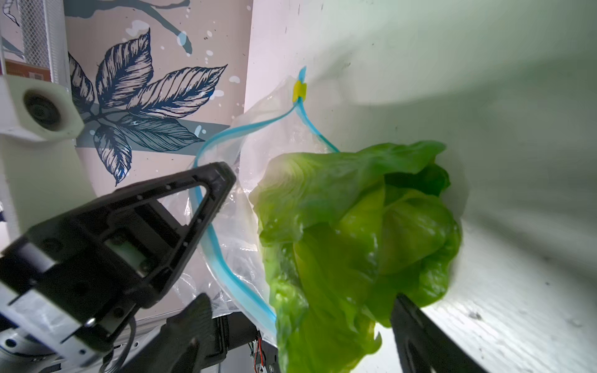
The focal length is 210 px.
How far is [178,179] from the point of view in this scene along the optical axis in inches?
5.12

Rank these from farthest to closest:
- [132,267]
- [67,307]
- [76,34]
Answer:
[76,34] → [132,267] → [67,307]

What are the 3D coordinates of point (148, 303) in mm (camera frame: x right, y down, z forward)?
(-94, 69, 131)

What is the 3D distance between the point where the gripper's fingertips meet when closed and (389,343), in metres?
0.128

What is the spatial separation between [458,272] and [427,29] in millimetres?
153

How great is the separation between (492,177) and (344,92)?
14.4 centimetres

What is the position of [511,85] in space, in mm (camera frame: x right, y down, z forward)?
(111, -48, 110)

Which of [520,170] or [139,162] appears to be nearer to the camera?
[520,170]

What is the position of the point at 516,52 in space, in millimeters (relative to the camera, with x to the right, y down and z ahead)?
(112, -64, 108)

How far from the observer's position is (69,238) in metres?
0.109

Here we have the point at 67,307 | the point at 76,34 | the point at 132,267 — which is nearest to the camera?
the point at 67,307

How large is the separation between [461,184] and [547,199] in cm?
3.6

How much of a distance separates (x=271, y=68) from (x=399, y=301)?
39.3 cm

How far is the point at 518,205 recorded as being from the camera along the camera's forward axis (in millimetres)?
108

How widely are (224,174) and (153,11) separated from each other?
1.745ft

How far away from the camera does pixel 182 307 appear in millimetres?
667

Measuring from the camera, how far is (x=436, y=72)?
5.53 inches

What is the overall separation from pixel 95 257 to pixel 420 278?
194 millimetres

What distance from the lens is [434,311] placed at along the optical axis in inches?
5.61

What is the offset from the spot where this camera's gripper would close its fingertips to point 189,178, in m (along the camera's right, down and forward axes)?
(-0.070, -0.054, 0.037)

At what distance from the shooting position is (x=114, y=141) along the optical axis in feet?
1.576

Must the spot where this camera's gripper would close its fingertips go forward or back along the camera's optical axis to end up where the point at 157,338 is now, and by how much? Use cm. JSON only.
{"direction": "back", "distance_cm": 2.6}

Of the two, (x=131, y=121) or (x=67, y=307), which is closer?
(x=67, y=307)

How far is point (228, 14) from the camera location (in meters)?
0.514

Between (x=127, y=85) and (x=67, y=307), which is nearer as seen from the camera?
(x=67, y=307)

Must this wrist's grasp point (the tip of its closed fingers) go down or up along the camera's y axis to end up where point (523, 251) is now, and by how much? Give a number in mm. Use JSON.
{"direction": "up", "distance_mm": 19}

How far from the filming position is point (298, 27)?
0.298m
